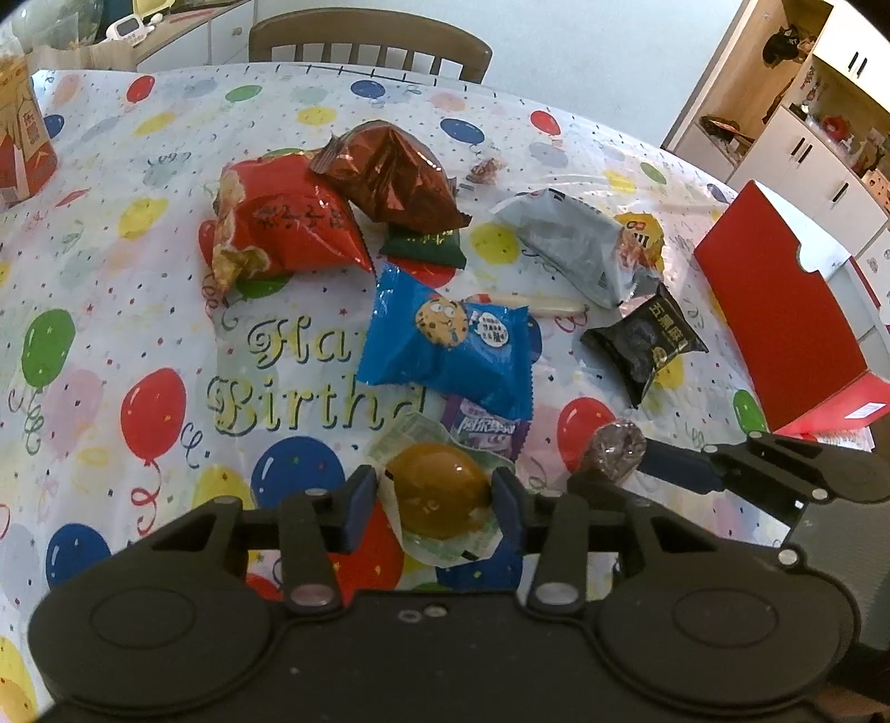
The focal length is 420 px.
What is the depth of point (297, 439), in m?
0.176
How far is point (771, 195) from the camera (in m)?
0.269
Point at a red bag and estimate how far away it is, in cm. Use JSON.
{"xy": [282, 219], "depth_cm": 18.1}
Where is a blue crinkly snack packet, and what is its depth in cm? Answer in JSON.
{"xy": [468, 350], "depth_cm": 18.4}
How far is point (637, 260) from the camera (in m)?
0.230
